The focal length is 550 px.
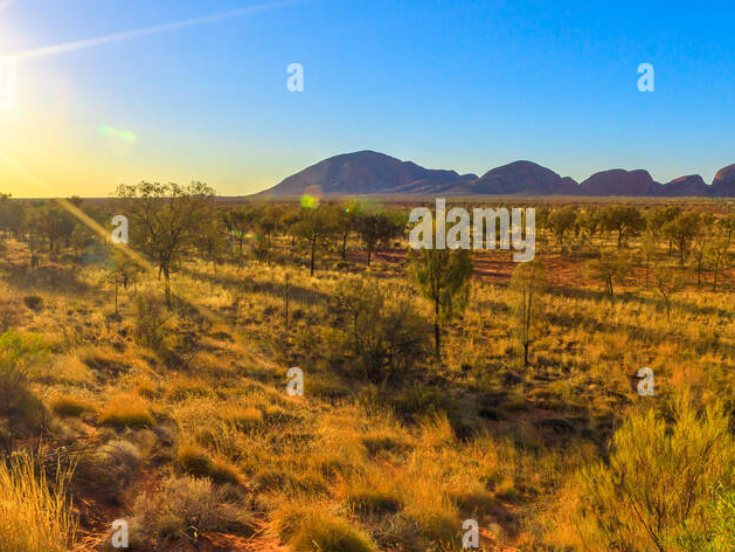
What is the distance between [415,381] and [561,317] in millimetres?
9864

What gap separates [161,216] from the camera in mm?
24345

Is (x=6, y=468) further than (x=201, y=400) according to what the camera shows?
No

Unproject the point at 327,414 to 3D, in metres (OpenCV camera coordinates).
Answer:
(-0.71, 3.04, 12.41)

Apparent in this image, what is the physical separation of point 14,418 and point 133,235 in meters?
18.7

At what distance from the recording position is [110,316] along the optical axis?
22.3 metres

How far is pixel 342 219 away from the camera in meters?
43.5

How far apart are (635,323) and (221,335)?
15758 millimetres

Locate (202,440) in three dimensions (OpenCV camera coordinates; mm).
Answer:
(-2677, 2859, 10255)

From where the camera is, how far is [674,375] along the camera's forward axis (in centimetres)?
1458

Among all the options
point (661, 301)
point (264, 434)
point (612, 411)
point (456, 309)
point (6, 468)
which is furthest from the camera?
point (661, 301)

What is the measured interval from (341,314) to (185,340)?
17.5ft

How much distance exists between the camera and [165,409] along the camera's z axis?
1177cm

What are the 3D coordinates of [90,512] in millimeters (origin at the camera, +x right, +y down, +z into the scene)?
(-3103, 2788, 7193)

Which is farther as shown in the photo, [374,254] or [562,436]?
[374,254]

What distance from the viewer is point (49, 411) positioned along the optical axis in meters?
10.7

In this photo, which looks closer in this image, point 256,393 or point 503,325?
point 256,393

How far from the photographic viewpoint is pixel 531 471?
9769 millimetres

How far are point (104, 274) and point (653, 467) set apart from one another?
32.6 meters

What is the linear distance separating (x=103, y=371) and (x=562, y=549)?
1180 cm

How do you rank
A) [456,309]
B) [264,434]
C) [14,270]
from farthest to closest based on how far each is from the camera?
[14,270], [456,309], [264,434]

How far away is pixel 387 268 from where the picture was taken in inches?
1599

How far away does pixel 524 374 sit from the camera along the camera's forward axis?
16.0 m
